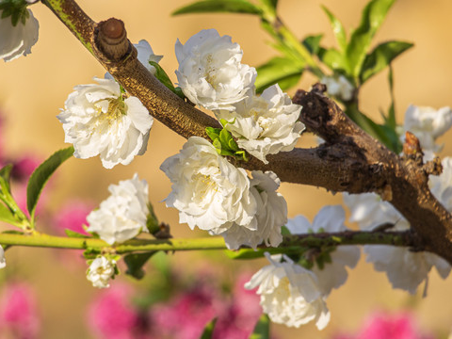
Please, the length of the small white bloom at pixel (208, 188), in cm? 4.1 cm.
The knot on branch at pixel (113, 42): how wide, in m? roughly 0.012 m
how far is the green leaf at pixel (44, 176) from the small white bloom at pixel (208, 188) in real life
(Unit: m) Around 0.114 m, point to point.
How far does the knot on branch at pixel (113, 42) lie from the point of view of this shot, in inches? I'd estimate 11.6 in.
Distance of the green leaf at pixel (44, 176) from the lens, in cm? Looks like 41.0 cm.
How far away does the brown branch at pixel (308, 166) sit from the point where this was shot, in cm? It's about 34.8 cm away.
